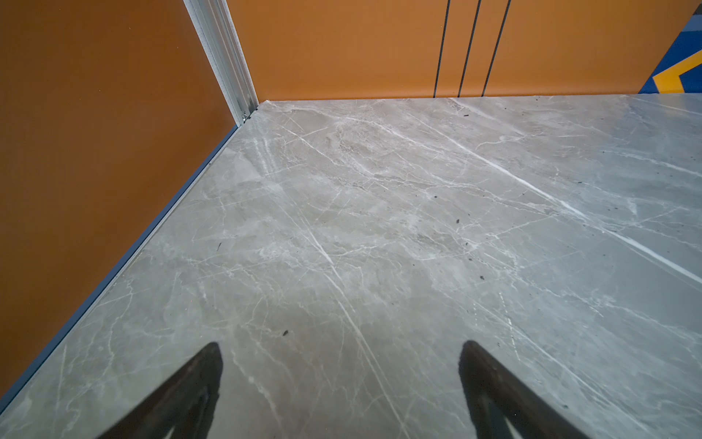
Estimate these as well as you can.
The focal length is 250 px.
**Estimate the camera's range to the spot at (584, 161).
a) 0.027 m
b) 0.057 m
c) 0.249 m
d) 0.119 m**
c)

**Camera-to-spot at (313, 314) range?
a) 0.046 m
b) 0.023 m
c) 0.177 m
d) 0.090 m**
c)

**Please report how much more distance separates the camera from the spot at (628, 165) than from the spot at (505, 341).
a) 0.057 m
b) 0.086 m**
b)

